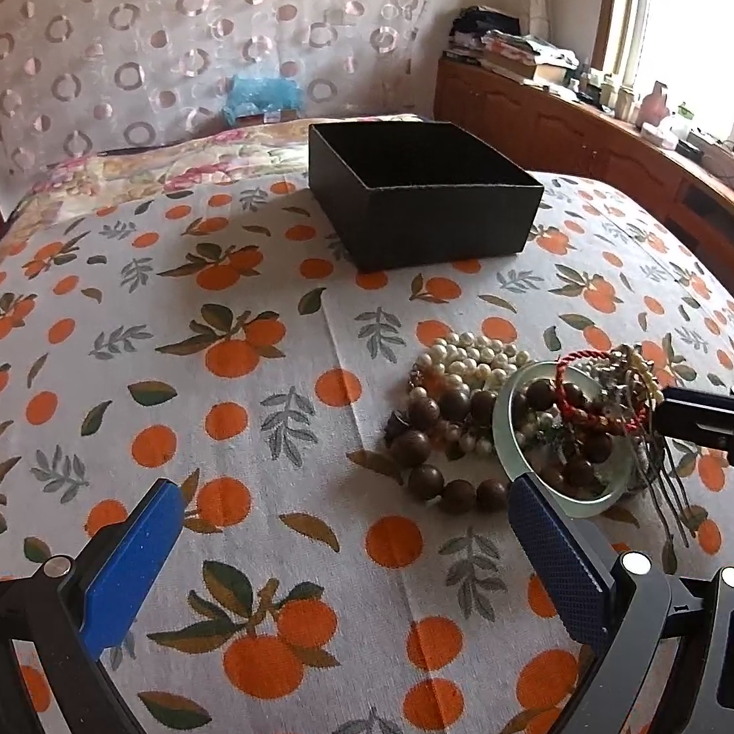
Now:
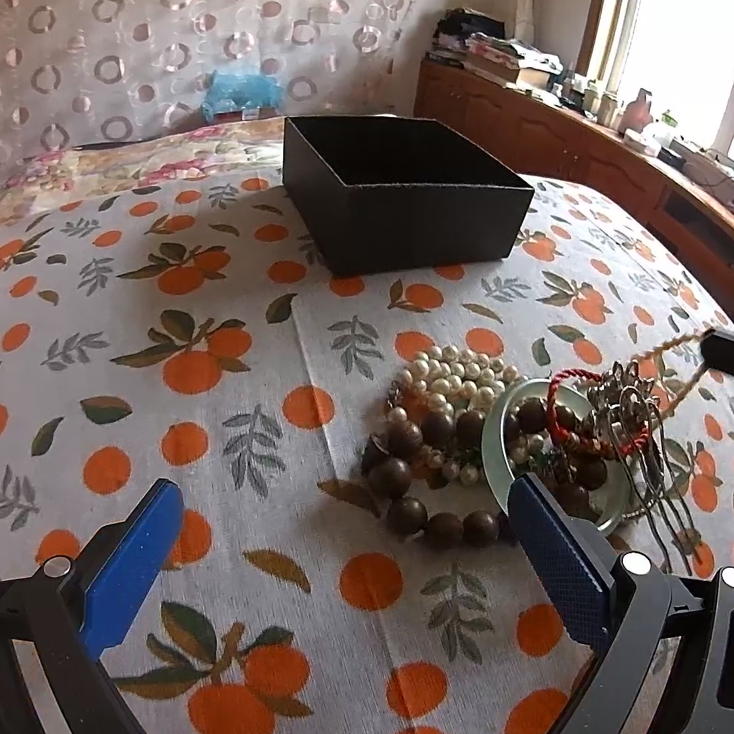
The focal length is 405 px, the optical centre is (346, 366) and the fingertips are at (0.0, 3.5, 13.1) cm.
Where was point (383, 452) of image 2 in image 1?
[405, 425]
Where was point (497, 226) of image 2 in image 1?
[510, 223]
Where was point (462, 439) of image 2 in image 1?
[476, 415]
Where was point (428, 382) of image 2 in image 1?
[446, 364]
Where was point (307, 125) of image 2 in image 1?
[330, 131]
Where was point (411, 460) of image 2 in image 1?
[430, 432]
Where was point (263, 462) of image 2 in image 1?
[298, 436]
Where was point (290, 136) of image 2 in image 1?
[314, 142]
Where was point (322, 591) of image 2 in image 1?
[350, 550]
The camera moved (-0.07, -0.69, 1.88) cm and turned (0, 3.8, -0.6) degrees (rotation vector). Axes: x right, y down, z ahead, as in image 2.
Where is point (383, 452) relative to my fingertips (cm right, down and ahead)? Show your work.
In image 1: (405, 425)
Lens distortion: small
Corrected for the turn = (405, 425) rotated by (0, -3.8, 0.6) degrees = (377, 425)
Parallax in y = 425 - 452 = -27 px
Pixels from centre = 425 - 366 = 59 px
Depth = (focal length · move down - pixels from centre · move ahead) / parallax = (405 · (-0.69) - 59 · 1.88) / (-27) = (-279.45 - 110.92) / (-27) = -390.37 / (-27) = 14.5 cm
Right of the camera = (x - centre x) · depth / focal length = (383 - 346) · 14.5 / 405 = 1.3 cm
Down from the camera = (y - centre y) · depth / focal length = (452 - 366) · 14.5 / 405 = 3.1 cm
Offset = (right, down, depth) - fingertips = (1.3, 3.1, 14.5) - (0.0, 3.5, 13.1) = (1.3, -0.4, 1.4) cm
Between the fingers? maybe
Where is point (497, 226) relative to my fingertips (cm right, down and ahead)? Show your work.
In image 1: (510, 223)
Lens distortion: too large to triangulate
Depth by eye ≈ 22.7 cm
Right of the camera ≈ 9.3 cm
Down from the camera ≈ -8.6 cm
Offset = (right, down, depth) - fingertips = (9.3, -8.6, 22.7) - (0.0, 3.5, 13.1) = (9.3, -12.1, 9.6) cm
Between the fingers? no
